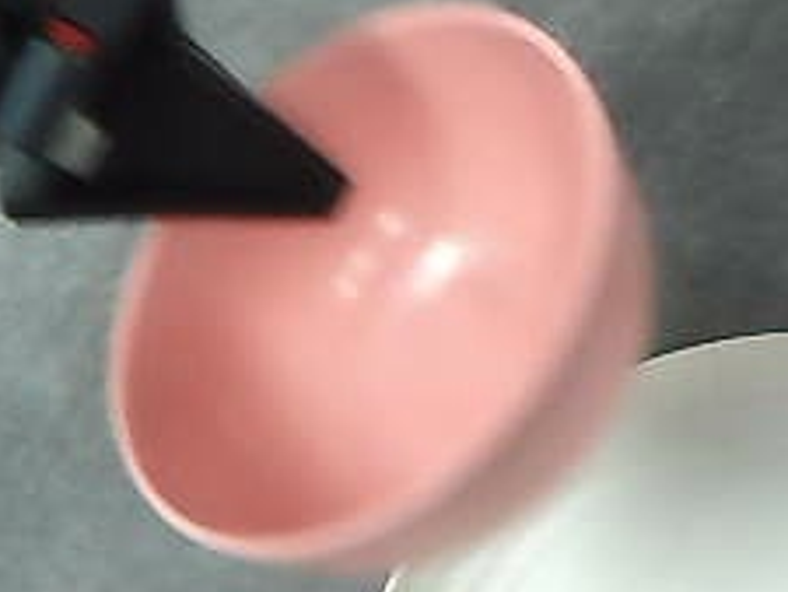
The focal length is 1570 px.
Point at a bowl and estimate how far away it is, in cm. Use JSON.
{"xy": [351, 387], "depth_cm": 39.7}
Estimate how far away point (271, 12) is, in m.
0.64
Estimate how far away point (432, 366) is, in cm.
38.9
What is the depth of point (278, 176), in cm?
36.3
